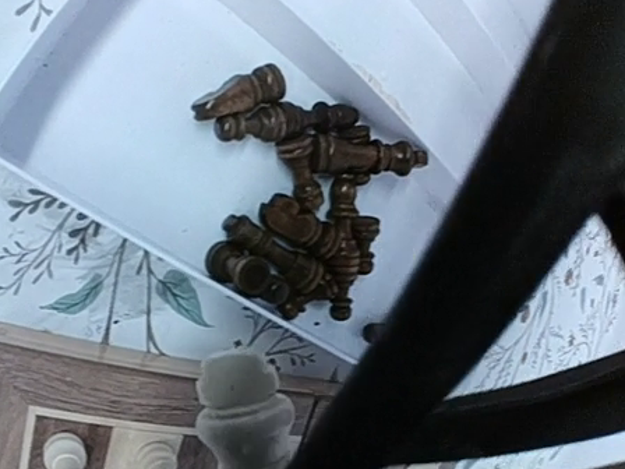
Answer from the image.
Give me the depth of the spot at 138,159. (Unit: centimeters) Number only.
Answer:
17.2
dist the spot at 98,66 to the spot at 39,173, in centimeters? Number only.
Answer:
4.5
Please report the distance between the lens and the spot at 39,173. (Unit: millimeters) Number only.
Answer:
152
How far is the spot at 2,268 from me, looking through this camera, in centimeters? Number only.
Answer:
14.9
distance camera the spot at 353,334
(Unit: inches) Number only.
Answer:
9.6
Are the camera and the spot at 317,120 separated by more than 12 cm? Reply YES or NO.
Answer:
YES
